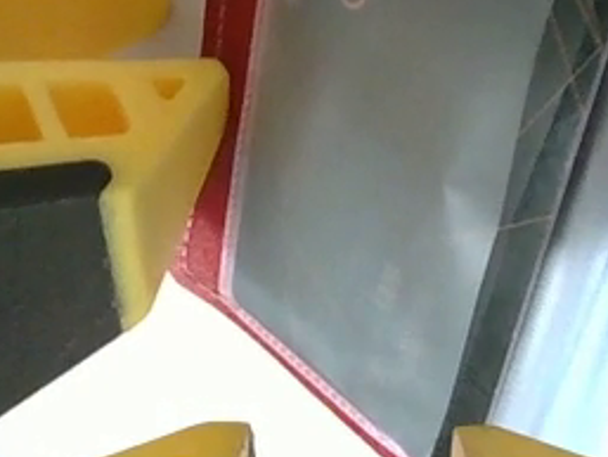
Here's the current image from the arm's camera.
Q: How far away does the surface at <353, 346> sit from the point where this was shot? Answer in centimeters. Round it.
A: Somewhere near 15 centimeters.
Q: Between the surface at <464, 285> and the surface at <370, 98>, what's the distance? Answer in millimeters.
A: Around 29 millimeters, point to point.
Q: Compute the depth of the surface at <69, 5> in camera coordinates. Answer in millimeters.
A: The surface at <69, 5> sits about 155 millimeters away.
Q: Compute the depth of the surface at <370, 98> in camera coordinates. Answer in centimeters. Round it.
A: Looks like 13 centimeters.
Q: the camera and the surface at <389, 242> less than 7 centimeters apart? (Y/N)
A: N
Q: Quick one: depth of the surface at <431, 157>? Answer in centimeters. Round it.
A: Maybe 13 centimeters.
